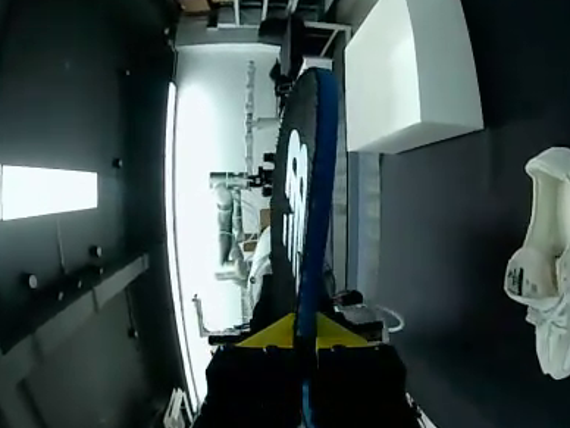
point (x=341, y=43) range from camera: 3.51m
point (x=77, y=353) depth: 2.85m
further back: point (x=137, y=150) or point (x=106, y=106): point (x=137, y=150)
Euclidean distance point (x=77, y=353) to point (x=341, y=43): 5.13m
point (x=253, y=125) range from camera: 3.95m
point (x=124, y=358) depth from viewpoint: 4.12m
